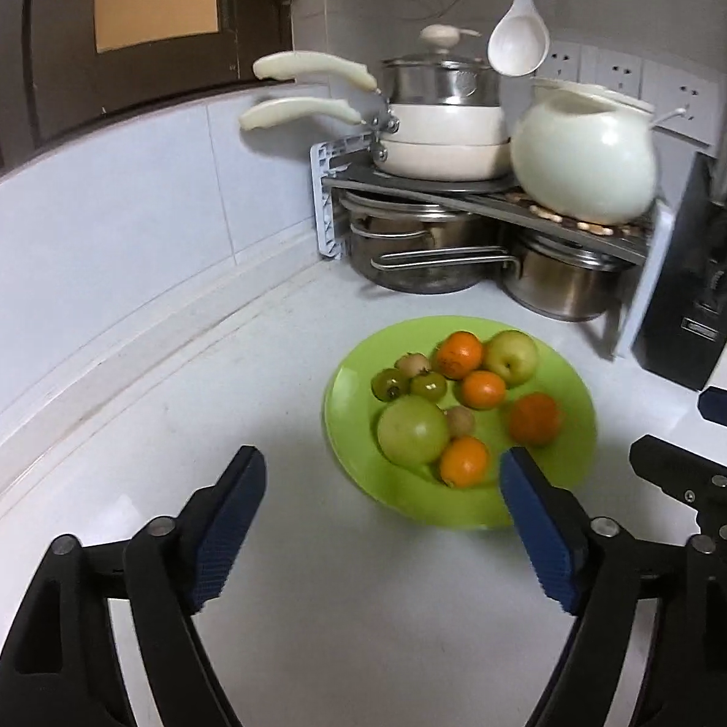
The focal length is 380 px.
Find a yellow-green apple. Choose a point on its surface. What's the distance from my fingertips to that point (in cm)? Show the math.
Where the fingertips would meet: at (382, 451), depth ≈ 13.1 cm
Yellow-green apple: at (511, 357), depth ≈ 29.8 cm
Ahead = object depth − fingertip depth = 29.8 − 13.1 = 16.7 cm
Right of the fingertips ≈ 10.6 cm
Down from the fingertips ≈ -3.1 cm
Distance = √(ahead² + right² + down²) = √(16.7² + 10.6² + (-3.1)²) = 20.0 cm
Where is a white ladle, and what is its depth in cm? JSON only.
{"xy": [518, 41], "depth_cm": 28.7}
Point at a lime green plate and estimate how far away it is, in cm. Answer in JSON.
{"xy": [574, 403], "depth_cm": 29.0}
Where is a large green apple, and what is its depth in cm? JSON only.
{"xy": [413, 430], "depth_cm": 24.1}
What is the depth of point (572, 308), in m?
0.392
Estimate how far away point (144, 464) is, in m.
0.265
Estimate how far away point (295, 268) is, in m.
0.487
